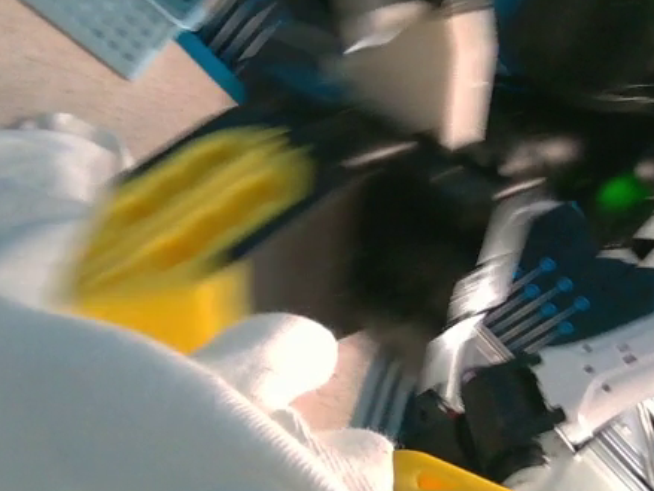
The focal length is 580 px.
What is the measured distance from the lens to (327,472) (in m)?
0.07

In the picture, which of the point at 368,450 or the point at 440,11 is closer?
the point at 368,450

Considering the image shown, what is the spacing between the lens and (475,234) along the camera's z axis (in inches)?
5.65

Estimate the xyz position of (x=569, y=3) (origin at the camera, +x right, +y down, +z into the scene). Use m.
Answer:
(0.072, -0.072, 0.168)

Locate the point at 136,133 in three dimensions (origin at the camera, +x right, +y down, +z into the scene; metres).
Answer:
(-0.165, -0.098, 0.527)

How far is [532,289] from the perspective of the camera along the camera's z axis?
28.81 inches

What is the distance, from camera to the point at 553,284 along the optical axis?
2.360 ft

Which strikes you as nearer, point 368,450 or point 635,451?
point 368,450

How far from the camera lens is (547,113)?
19.0 centimetres

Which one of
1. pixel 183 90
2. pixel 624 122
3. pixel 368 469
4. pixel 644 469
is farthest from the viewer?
pixel 644 469

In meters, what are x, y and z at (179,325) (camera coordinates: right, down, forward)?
(-0.032, 0.017, 0.129)

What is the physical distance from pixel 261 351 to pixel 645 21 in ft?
0.50

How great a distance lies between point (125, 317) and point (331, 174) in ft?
0.19

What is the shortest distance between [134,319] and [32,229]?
0.992 feet

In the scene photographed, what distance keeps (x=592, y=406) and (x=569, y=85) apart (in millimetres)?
299

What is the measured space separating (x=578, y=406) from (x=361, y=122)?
33.2 cm

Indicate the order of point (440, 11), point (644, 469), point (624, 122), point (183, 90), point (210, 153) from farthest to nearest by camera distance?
point (644, 469) > point (183, 90) > point (624, 122) > point (210, 153) > point (440, 11)

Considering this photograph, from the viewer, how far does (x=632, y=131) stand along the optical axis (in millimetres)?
207

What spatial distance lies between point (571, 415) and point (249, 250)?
0.35m

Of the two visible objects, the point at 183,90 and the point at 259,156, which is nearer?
the point at 259,156

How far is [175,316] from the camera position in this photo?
0.13 metres

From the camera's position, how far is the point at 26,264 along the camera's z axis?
1.231 feet

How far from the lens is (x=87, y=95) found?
0.51m
